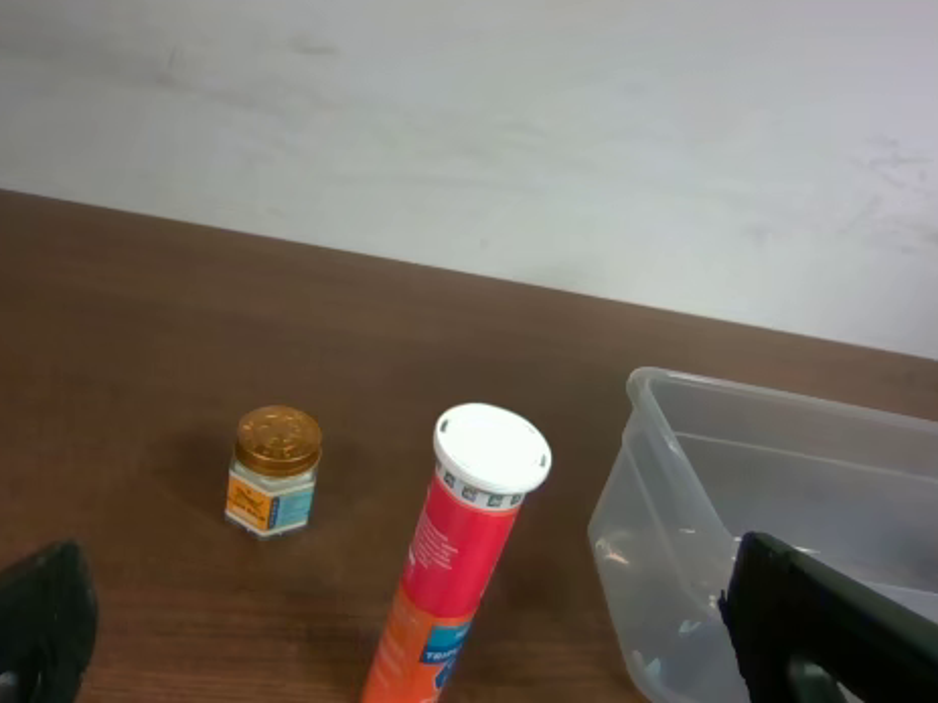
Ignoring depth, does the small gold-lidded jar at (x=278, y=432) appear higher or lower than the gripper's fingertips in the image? higher
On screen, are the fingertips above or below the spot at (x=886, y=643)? above
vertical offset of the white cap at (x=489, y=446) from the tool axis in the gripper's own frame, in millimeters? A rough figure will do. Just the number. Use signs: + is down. 34
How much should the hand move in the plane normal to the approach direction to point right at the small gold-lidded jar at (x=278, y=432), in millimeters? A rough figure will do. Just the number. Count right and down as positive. [-62, 98]
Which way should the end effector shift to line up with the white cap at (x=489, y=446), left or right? right
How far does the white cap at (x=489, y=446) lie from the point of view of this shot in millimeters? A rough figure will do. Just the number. 181
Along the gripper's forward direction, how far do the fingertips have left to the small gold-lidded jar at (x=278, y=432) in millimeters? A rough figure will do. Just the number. 180
